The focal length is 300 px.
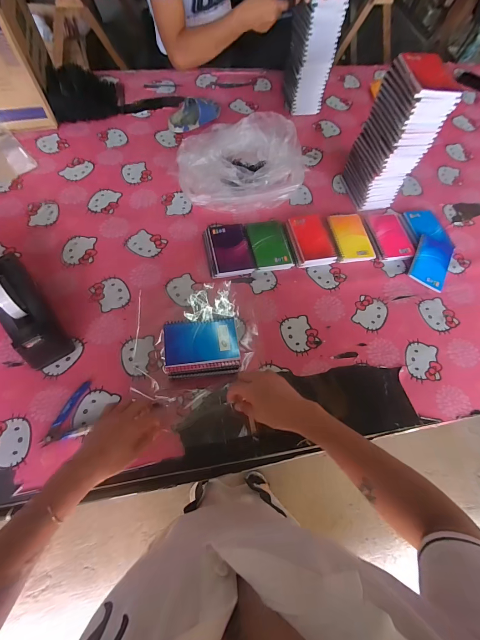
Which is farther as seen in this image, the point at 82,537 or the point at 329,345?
the point at 82,537

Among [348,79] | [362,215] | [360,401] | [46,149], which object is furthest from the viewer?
[348,79]

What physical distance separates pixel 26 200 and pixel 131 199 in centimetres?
25.2

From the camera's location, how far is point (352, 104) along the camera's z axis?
102.1 cm

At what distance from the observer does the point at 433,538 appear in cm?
31.5

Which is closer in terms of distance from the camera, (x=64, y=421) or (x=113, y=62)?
(x=64, y=421)

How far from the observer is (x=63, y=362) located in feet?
1.884

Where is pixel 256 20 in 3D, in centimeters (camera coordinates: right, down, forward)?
(4.4, -79.8, 80.8)

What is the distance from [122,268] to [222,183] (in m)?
0.317

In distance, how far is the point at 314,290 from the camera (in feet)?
2.245

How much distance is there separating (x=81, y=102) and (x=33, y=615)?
168.3 cm

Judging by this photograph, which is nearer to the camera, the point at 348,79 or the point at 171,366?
the point at 171,366

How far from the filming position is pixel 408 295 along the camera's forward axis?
696 millimetres

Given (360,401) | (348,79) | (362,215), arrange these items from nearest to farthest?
(360,401)
(362,215)
(348,79)

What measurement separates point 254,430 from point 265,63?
1244 mm

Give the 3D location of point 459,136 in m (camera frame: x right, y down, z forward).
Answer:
(0.724, -0.606, 1.003)

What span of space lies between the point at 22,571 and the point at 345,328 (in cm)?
61.8

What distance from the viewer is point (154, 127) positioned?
0.907 metres

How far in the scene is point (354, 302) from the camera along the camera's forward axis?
2.215 ft

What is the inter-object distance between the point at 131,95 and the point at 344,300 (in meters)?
0.936

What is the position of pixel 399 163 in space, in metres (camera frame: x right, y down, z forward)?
(0.359, -0.354, 0.684)

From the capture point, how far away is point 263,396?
49.2cm

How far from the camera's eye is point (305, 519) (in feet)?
4.240
